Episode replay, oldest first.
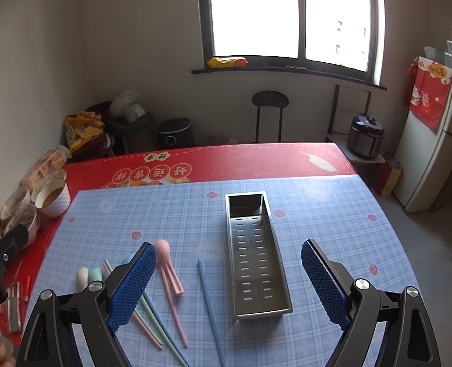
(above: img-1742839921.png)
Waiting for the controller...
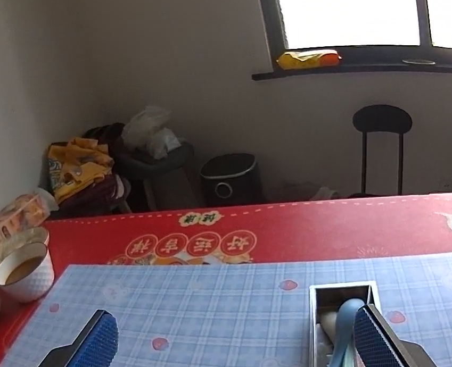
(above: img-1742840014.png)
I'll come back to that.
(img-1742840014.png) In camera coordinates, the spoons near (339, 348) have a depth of 360 millimetres.
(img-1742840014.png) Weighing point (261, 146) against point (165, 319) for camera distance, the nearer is point (165, 319).
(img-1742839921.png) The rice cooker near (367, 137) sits 1041 millimetres from the camera.
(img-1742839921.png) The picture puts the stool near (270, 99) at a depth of 1207 millimetres.
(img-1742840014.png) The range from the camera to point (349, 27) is 1261 millimetres.
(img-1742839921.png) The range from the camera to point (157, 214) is 487 millimetres.
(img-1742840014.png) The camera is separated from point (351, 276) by 492 millimetres.
